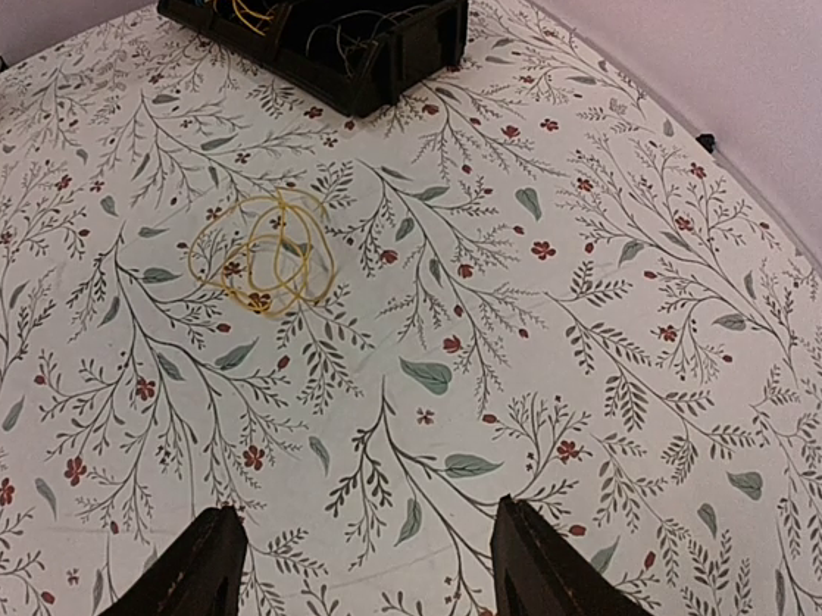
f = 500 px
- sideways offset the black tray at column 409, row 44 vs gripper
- 44 millimeters to the right
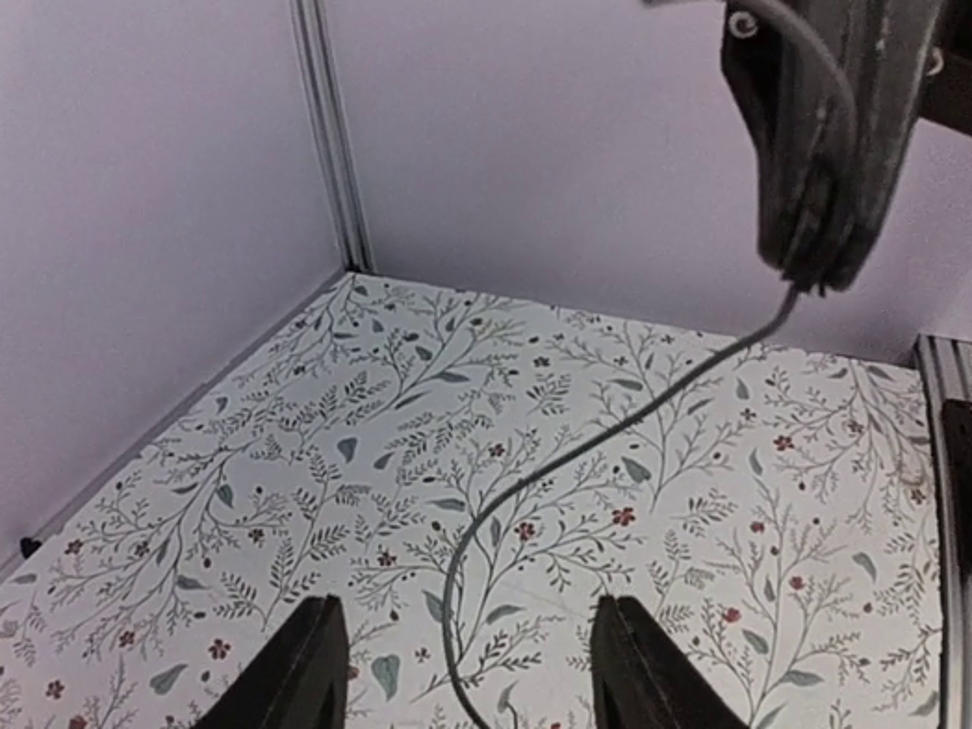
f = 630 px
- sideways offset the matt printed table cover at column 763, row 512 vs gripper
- 227 millimeters to the right
